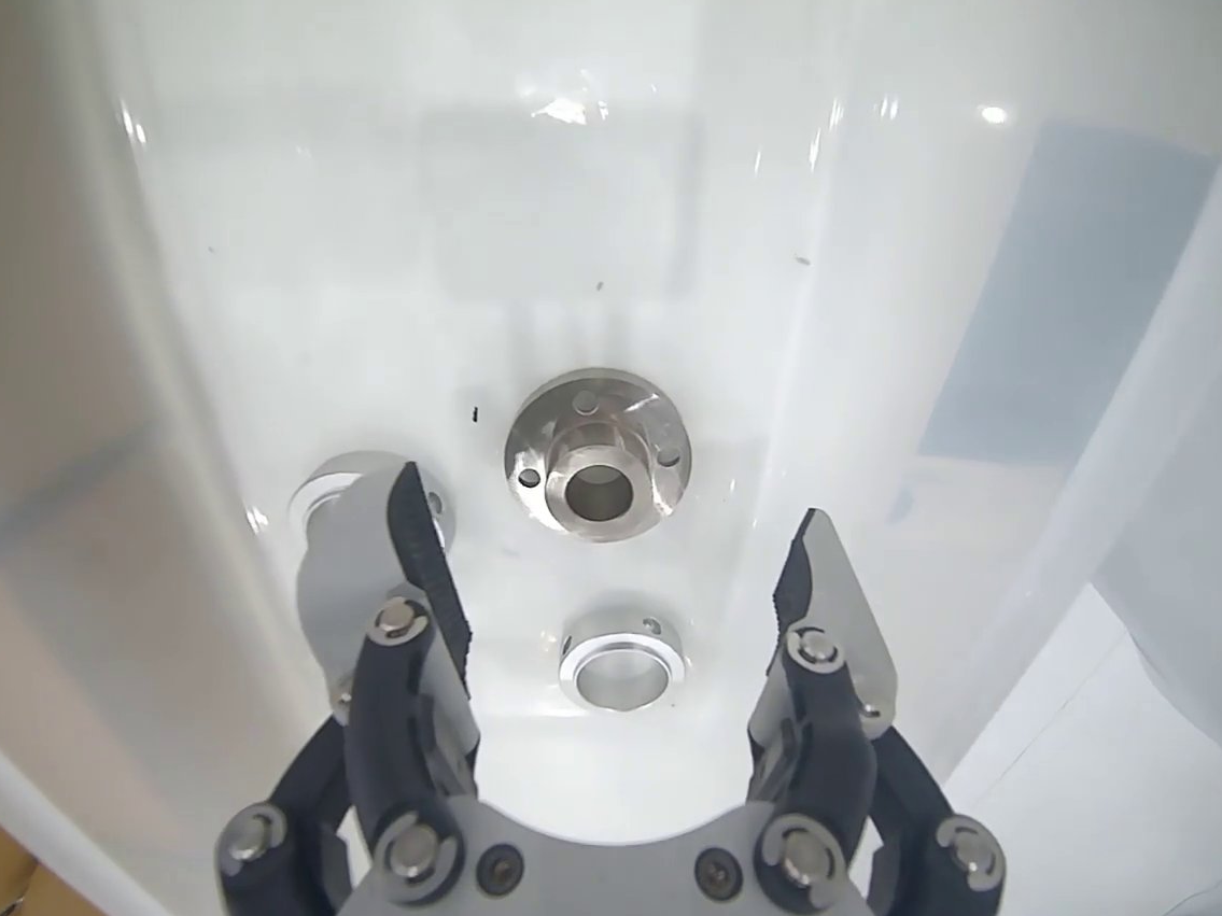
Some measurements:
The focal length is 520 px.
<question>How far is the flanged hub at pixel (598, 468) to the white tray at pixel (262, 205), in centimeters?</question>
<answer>Around 10.8 cm.</answer>
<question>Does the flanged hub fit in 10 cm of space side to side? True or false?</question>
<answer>True.</answer>
